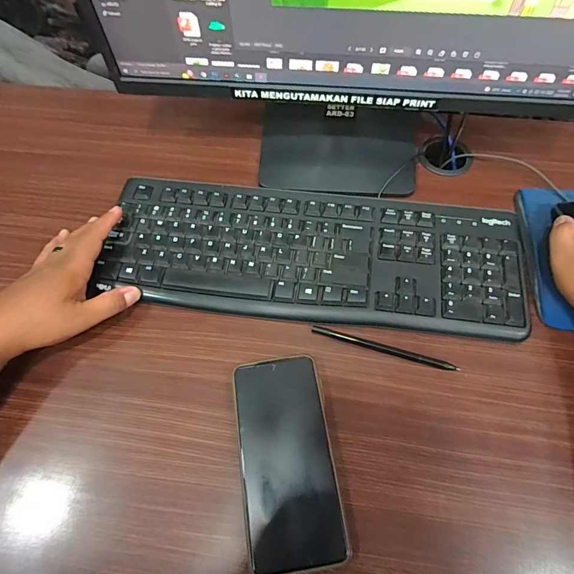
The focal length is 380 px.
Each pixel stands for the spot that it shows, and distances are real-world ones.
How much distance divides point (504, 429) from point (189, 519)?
279 mm

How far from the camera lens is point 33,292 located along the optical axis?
1.130ft

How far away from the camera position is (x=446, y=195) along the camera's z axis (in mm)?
452

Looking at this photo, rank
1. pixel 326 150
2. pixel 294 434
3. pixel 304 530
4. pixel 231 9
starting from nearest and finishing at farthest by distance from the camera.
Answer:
pixel 304 530
pixel 294 434
pixel 231 9
pixel 326 150

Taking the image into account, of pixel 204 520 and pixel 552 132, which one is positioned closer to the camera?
pixel 204 520

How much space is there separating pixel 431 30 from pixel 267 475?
418mm

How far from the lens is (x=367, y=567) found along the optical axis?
11.24 inches

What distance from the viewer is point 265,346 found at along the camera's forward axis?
369 mm

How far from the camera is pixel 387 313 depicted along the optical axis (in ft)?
1.208

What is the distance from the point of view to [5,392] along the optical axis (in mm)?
363

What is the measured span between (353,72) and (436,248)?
197 mm

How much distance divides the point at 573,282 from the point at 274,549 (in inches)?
13.56

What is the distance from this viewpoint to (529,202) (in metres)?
0.435

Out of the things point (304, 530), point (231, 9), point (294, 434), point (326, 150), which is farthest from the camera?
point (326, 150)

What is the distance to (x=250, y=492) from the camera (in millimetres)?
302

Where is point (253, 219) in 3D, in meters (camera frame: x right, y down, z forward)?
(-0.036, -0.073, 0.419)

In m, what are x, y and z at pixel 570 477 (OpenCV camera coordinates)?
(0.235, 0.158, 0.310)

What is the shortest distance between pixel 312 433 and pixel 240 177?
0.310 metres

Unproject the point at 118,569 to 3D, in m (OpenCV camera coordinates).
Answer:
(-0.131, 0.220, 0.291)

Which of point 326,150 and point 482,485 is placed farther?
point 326,150

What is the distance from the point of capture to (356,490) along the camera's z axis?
0.310 metres

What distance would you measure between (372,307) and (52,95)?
0.554 m

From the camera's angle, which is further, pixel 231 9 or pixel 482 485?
pixel 231 9
